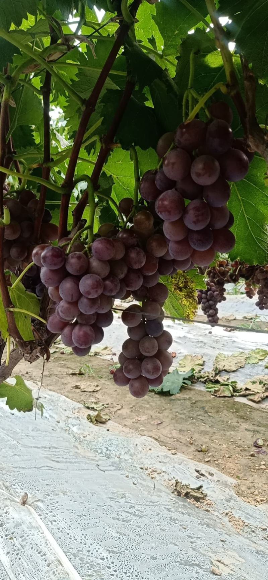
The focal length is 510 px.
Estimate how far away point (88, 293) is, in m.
0.42
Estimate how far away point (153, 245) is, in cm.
44.0
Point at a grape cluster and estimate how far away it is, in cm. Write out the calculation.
Pixel: (198, 187)
Edge pixels: (185, 268), (214, 103)
Span in pixels = sqrt((214 - 185)^2 + (268 - 103)^2) = 168 px
Actual span ≈ 12.7 cm
Distance from the camera = focal length * actual span / span in pixels = 510 * 12.7 / 168 = 38.6 cm
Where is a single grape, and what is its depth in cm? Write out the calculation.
Pixel: (218, 137)
Edge pixels: (218, 154), (220, 119)
Span in pixels = sqrt((220 - 218)^2 + (154 - 119)^2) = 35 px
Actual span ≈ 2.6 cm
Distance from the camera = focal length * actual span / span in pixels = 510 * 2.6 / 35 = 37.9 cm
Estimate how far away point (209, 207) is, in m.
0.39
